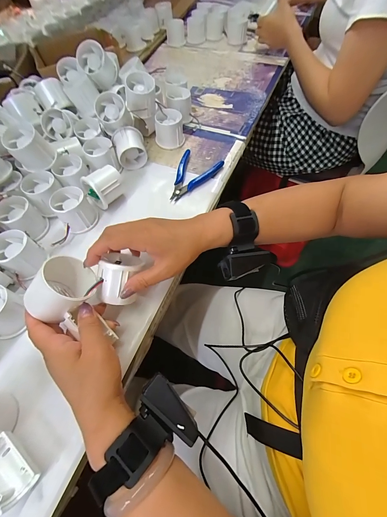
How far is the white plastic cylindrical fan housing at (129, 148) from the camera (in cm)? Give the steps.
Edge pixels: (123, 126), (137, 169)
Actual size ≈ 8.1 cm
Apparent size = √((137 - 123)² + (169 - 126)²) = 45 px
Focal length ≈ 240 px
Depth = focal length · actual size / apparent size = 240 · 8.1 / 45 = 43.2 cm
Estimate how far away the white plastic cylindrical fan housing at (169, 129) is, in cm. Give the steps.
Edge pixels: (169, 108), (169, 150)
Actual size ≈ 8.2 cm
Apparent size = 150 - 108 = 42 px
Depth = focal length · actual size / apparent size = 240 · 8.2 / 42 = 46.9 cm
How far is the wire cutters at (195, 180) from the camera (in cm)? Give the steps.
Edge pixels: (170, 198), (224, 163)
Actual size ≈ 11.5 cm
Apparent size = √((224 - 170)² + (198 - 163)²) = 64 px
Depth = focal length · actual size / apparent size = 240 · 11.5 / 64 = 43.1 cm
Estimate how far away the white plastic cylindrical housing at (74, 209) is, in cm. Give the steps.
Edge pixels: (58, 189), (90, 229)
Actual size ≈ 8.1 cm
Apparent size = √((90 - 58)² + (229 - 189)²) = 51 px
Depth = focal length · actual size / apparent size = 240 · 8.1 / 51 = 38.1 cm
